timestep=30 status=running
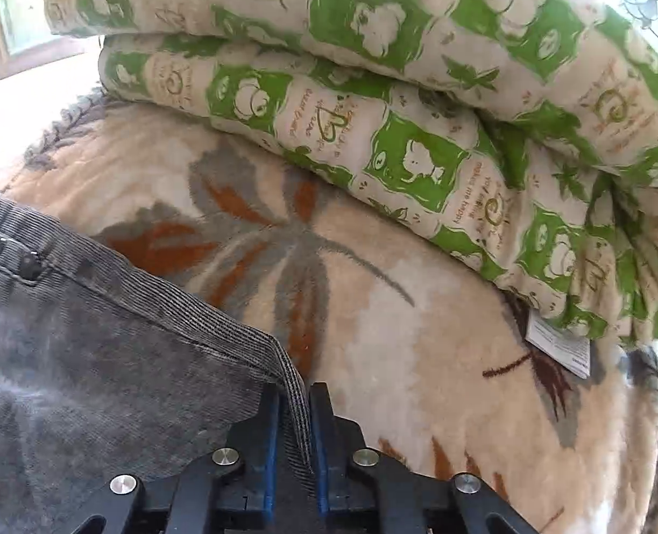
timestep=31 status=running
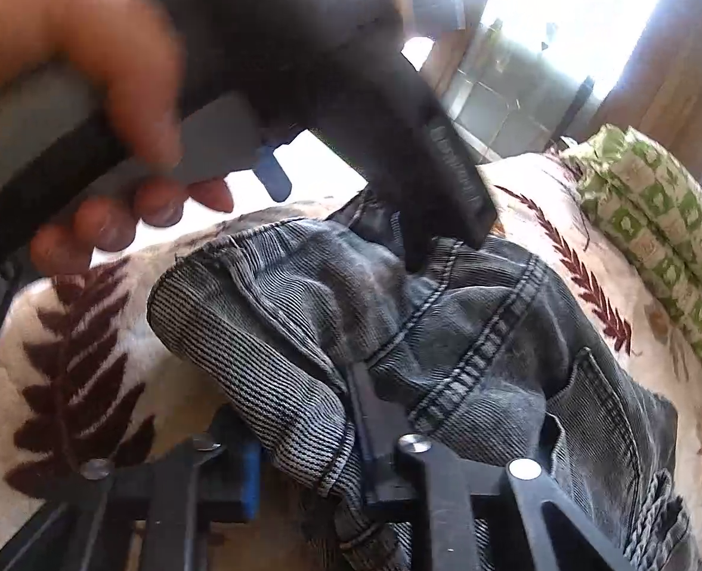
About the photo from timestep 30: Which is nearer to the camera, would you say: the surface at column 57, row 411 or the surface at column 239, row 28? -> surface at column 57, row 411
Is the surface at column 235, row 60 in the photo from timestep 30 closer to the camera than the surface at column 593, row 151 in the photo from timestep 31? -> yes
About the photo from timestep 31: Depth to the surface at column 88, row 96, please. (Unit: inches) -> 2.3
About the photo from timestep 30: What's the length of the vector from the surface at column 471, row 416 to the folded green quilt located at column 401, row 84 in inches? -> 4.9
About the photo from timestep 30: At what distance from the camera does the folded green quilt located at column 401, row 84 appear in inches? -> 4.3
